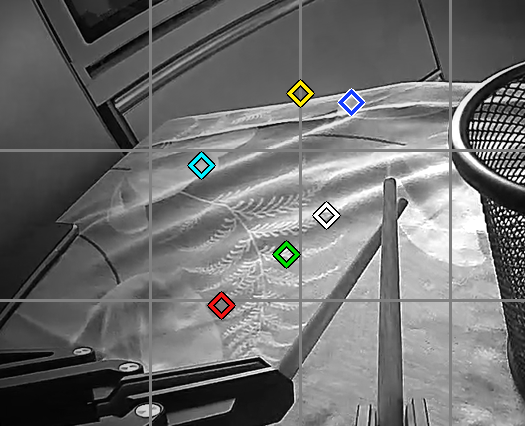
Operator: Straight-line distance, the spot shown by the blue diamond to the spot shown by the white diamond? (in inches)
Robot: 5.6 inches
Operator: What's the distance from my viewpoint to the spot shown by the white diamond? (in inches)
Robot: 11.3 inches
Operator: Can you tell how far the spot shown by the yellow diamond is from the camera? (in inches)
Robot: 37.1 inches
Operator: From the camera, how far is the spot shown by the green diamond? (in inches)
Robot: 10.9 inches
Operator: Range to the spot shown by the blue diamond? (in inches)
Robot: 15.4 inches
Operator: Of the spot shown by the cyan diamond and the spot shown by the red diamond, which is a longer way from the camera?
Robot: the spot shown by the cyan diamond
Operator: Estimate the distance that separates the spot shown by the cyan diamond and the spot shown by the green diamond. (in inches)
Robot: 7.4 inches
